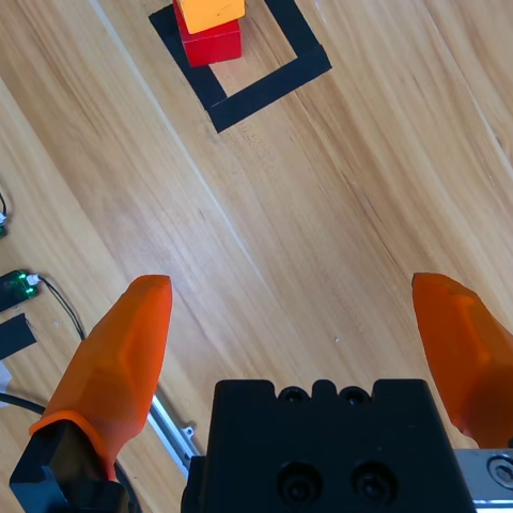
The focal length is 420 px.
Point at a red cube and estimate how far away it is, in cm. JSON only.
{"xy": [214, 45], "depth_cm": 29.0}
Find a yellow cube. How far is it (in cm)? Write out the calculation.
Position in the image: (204, 15)
Edges: (184, 17), (239, 17)
Size in the image = 239 − 184 = 55 px
True size ≈ 3.6 cm
Distance = focal length × true size ÷ size in the image = 420 × 3.6 ÷ 55 = 27.5 cm
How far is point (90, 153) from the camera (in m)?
0.318
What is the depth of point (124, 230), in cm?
32.2
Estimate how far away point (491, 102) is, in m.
0.330
